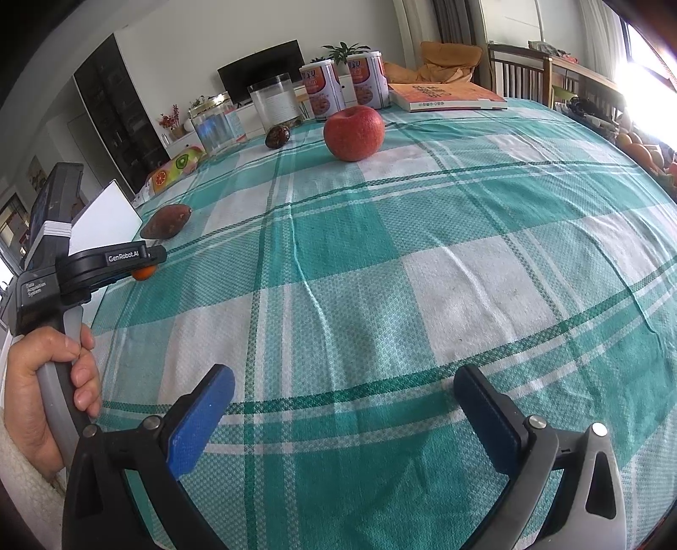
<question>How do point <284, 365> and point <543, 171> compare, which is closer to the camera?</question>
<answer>point <284, 365></answer>
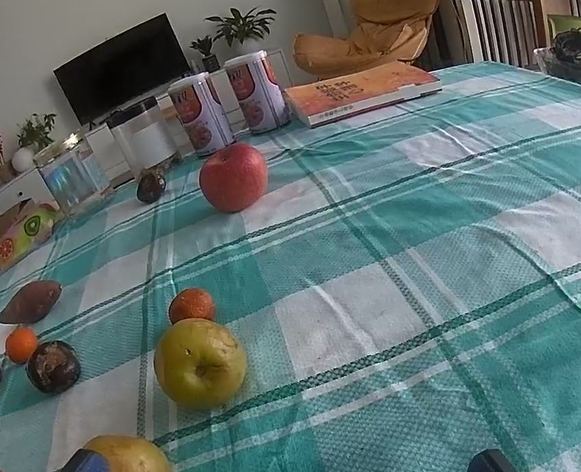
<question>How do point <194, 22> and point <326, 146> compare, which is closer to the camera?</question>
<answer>point <326, 146></answer>
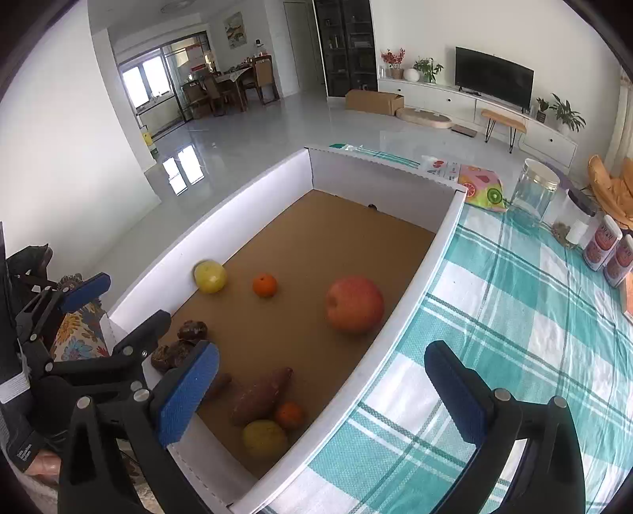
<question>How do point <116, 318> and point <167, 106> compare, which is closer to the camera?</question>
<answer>point <116, 318></answer>
